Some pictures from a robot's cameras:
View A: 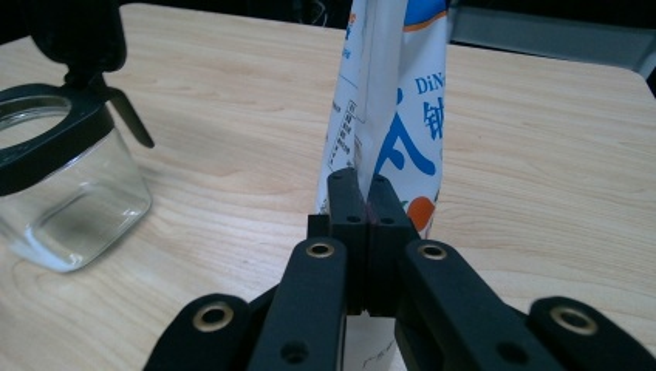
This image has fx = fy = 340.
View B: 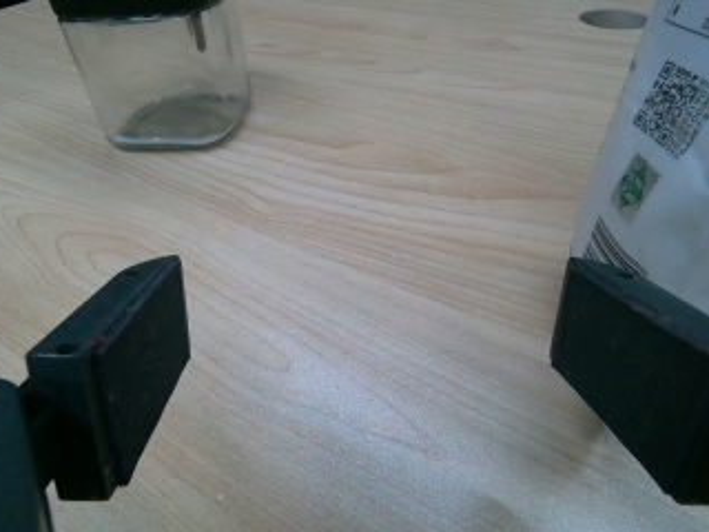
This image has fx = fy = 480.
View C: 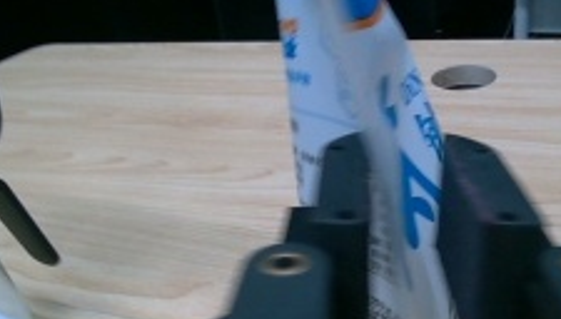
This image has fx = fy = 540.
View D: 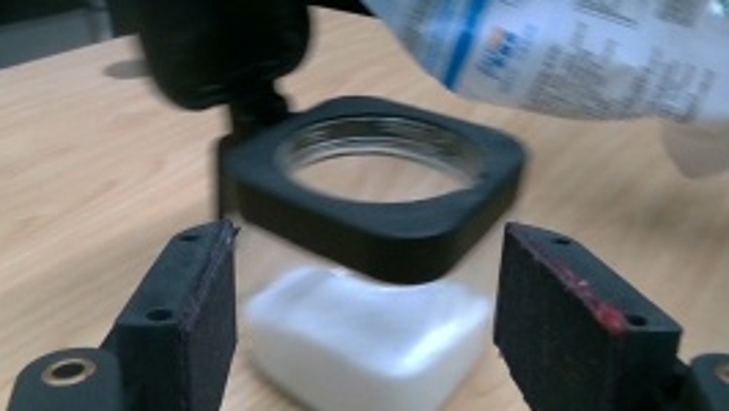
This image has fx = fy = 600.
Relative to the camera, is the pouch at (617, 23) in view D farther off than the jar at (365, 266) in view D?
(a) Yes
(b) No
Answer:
a
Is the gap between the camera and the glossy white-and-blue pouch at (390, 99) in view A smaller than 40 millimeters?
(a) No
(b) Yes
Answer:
a
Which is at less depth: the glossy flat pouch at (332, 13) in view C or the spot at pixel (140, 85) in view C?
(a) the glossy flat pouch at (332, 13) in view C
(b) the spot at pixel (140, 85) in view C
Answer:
a
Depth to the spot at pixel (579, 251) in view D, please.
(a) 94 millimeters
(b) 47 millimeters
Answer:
a
